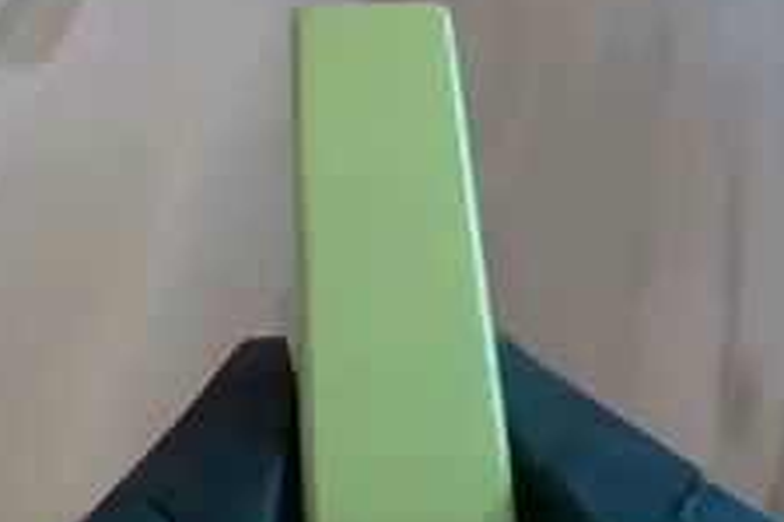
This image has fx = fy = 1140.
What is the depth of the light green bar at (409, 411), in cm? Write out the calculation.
Physical size ≈ 1.6 cm
Opposite edges: (299, 411), (505, 411)
Size in the image = 505 - 299 = 206 px
Depth = focal length × physical size / size in the image = 1140 × 1.6 / 206 = 8.9 cm
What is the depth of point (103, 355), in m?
0.219
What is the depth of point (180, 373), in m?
0.209
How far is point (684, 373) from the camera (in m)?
0.175
